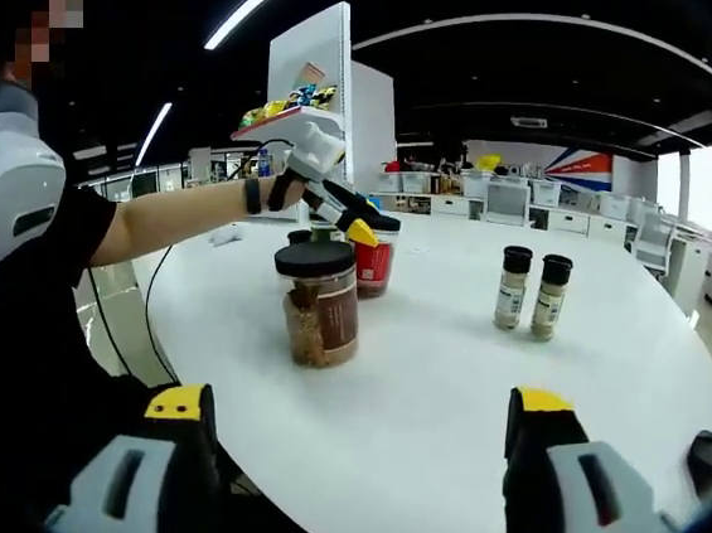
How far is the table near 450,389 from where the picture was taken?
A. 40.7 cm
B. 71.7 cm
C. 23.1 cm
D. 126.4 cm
C.
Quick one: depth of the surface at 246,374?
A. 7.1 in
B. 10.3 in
B.
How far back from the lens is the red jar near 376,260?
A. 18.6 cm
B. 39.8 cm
B.
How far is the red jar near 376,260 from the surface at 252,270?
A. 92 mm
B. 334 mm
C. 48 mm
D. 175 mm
B.
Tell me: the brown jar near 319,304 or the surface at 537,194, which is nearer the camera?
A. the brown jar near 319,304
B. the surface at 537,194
A.
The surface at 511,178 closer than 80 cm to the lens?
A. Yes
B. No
B.
